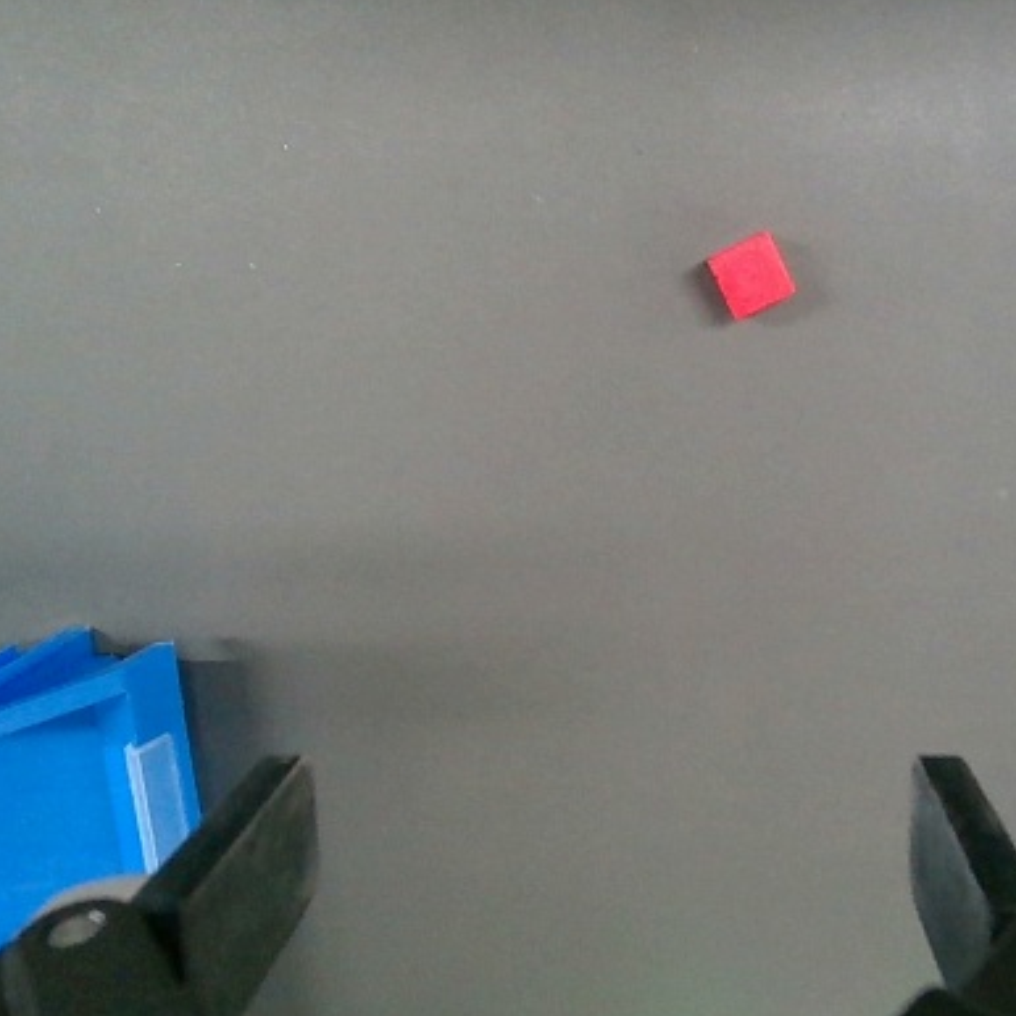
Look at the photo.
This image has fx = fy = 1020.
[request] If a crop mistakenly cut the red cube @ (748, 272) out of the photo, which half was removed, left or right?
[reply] Right
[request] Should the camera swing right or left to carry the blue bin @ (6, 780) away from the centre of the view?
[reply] Right
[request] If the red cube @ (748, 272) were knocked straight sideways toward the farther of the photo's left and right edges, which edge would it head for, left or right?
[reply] Left
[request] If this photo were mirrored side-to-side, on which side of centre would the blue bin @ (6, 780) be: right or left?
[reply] Right
